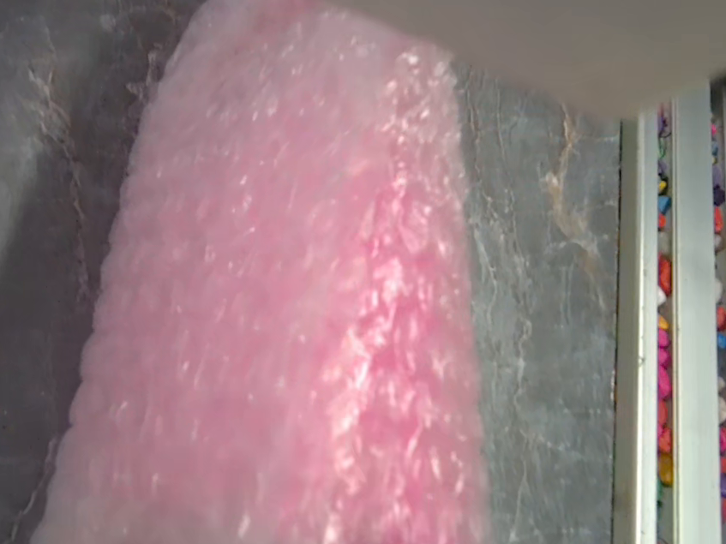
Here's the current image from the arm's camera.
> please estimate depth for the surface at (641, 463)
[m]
0.24 metres
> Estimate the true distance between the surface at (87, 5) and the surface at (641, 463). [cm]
26 centimetres
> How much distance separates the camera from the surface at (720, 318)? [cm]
28 centimetres
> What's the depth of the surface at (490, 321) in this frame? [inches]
9 inches
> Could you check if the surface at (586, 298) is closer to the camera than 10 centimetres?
no
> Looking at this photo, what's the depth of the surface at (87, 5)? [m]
0.18 metres
